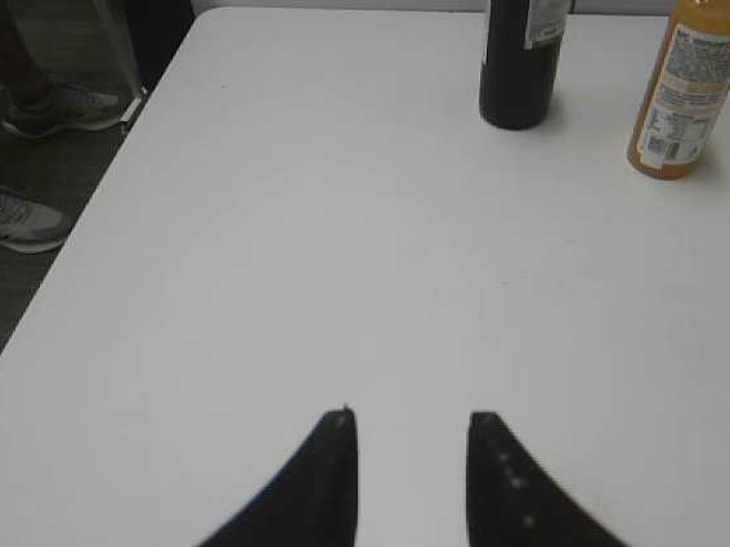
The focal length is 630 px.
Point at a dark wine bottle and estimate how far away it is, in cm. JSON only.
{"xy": [524, 66], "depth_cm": 47.7}
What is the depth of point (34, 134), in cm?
157.7
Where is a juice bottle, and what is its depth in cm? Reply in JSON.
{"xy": [693, 90], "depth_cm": 41.9}
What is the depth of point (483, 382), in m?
0.370
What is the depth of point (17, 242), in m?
1.328
